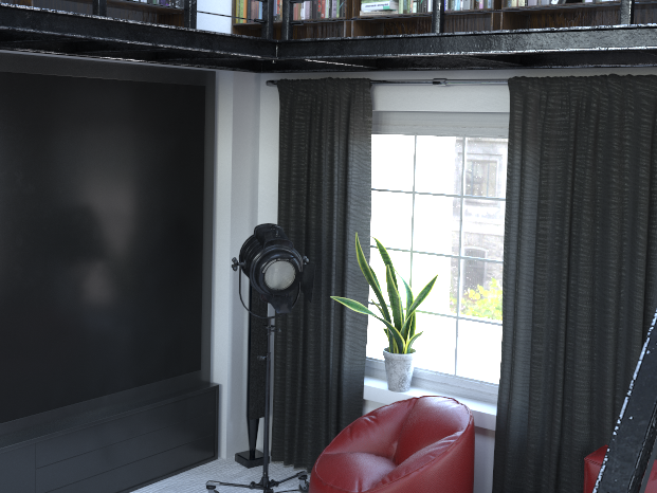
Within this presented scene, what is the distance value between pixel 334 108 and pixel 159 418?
208cm

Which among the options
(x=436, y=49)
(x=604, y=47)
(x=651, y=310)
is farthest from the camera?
(x=651, y=310)

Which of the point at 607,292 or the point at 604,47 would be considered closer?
the point at 604,47

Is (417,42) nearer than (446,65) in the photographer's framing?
Yes

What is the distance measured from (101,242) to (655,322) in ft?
14.5

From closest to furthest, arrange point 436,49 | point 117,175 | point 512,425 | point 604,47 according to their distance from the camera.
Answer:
1. point 604,47
2. point 436,49
3. point 512,425
4. point 117,175

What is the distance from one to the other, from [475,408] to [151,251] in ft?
6.68

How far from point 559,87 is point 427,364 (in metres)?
1.81

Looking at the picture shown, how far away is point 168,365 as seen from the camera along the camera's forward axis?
18.6 feet

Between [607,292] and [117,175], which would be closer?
[607,292]

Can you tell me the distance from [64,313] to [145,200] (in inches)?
31.7

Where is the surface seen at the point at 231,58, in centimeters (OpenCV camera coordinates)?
(-50, -96, 475)

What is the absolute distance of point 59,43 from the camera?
4594 mm

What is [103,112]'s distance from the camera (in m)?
5.06

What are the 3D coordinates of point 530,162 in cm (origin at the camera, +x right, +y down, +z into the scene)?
(101, -42, 469)

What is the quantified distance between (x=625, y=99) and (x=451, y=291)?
1.51m

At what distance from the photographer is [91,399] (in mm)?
5214

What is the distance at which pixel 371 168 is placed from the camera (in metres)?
5.60

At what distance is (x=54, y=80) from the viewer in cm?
479

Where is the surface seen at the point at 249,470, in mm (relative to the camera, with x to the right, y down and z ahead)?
(-485, 1363, 5802)

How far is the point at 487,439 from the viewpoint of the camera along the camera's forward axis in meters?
5.12

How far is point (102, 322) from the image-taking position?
5214 millimetres

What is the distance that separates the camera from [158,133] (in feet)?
17.7
